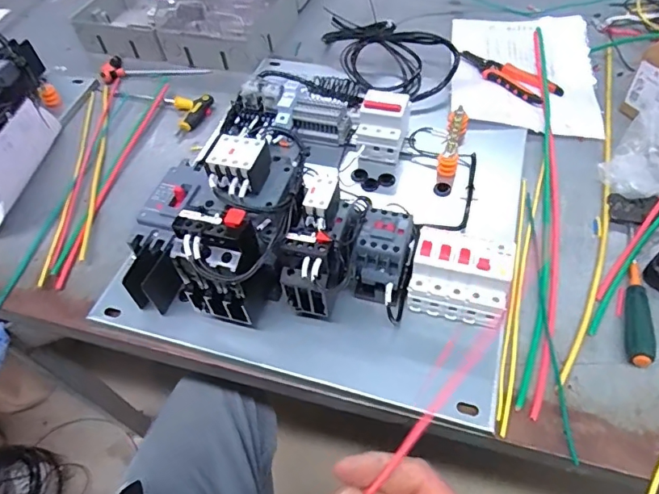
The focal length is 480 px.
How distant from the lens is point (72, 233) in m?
0.603

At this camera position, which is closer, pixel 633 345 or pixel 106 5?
pixel 633 345

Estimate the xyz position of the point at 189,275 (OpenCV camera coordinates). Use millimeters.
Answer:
(-131, 27, 451)

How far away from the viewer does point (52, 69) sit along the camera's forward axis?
0.807 m

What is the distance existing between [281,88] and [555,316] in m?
0.431

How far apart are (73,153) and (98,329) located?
31.2 centimetres

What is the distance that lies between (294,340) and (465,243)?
0.649ft

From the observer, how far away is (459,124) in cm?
62.2

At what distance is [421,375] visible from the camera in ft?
1.517

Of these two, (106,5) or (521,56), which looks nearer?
(521,56)

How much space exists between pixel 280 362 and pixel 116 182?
0.354 meters

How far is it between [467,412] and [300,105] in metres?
0.431

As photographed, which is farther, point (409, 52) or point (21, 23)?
point (21, 23)

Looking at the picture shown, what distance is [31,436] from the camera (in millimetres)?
1086

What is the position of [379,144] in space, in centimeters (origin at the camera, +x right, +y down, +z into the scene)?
(6.3, -13.0, 60.9)

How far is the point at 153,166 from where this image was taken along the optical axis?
670 millimetres

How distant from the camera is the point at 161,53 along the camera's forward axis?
0.846 metres

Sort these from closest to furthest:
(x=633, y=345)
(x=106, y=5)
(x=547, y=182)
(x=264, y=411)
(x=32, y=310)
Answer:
(x=633, y=345) → (x=32, y=310) → (x=547, y=182) → (x=264, y=411) → (x=106, y=5)

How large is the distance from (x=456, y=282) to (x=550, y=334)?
0.388 feet

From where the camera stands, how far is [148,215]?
51.2 centimetres

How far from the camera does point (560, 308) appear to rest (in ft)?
1.638

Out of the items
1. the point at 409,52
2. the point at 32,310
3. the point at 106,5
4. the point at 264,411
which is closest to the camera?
the point at 32,310

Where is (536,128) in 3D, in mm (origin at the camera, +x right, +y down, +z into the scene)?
(283, -162, 657)
